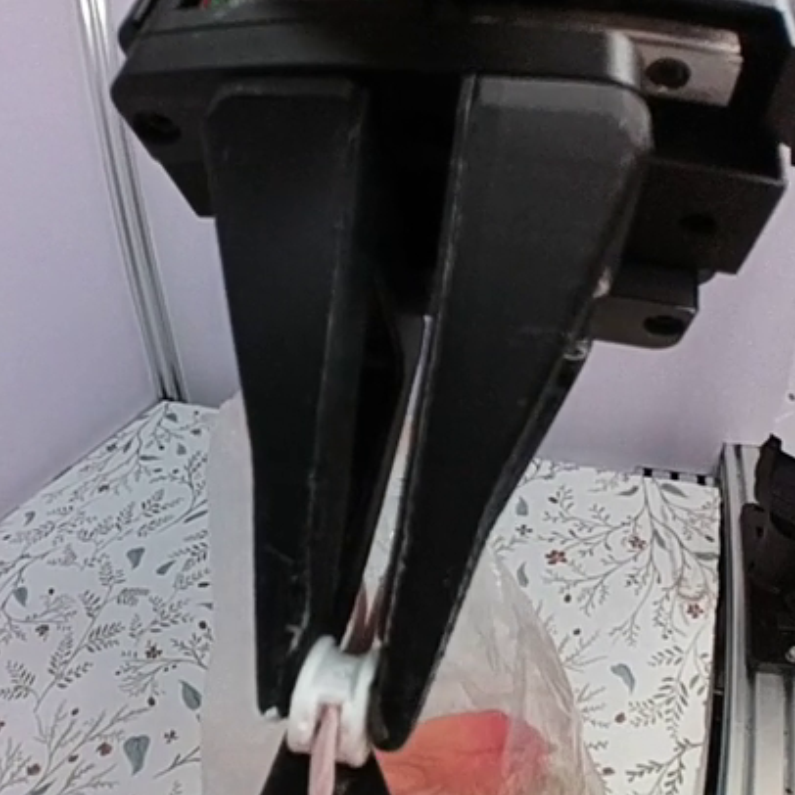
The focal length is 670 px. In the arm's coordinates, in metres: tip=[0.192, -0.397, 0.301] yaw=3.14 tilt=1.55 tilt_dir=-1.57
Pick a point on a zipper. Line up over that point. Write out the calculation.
Zipper: pixel (327, 766)
Spot straight below the gripper: (325, 743)
Offset right in the picture ≈ 0.001 m
Offset up in the picture ≈ -0.014 m
Picture right, in the arm's axes = (cos(yaw), sin(yaw)) = (cos(3.14), sin(3.14)) = (-1.000, 0.002)
Picture up, in the arm's axes = (-sin(yaw), cos(yaw)) = (-0.002, -1.000)
Move = offset right * picture right + offset up * picture up = 0.001 * (-1.000, 0.002) + (-0.014) * (-0.002, -1.000) = (-0.001, 0.014) m
Goal = tip + move = (0.192, -0.397) + (-0.001, 0.014) = (0.191, -0.383) m
Length of the move = sqrt((-0.001)^2 + 0.014^2) = 0.014 m
Lined up before the move (within 0.02 m)? 0.014 < 0.02, so yes
